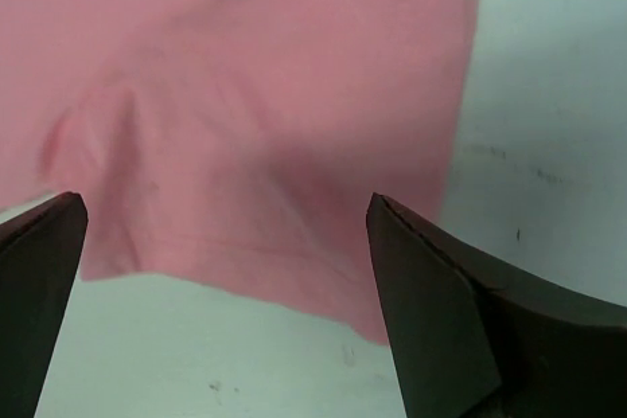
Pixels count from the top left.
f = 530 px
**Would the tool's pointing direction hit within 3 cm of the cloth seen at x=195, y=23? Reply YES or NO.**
YES

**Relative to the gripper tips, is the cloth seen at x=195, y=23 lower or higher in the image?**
higher

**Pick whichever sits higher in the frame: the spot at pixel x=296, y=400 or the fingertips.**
the fingertips

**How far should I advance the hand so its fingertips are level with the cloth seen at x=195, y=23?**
9.5 cm

